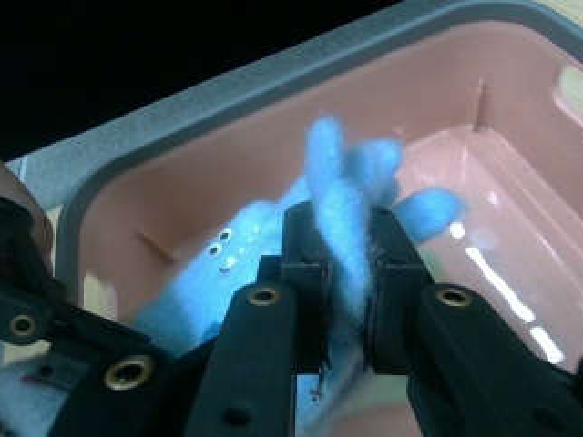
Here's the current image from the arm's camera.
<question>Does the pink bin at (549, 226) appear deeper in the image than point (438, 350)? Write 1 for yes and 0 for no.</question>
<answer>1</answer>
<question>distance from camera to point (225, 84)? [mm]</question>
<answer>365 millimetres</answer>
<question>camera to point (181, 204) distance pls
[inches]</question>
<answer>10.0 inches</answer>
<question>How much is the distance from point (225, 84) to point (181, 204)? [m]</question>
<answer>0.160 metres</answer>
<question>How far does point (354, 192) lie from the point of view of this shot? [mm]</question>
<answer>98 millimetres</answer>
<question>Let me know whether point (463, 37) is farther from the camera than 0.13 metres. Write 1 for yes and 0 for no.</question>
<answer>1</answer>
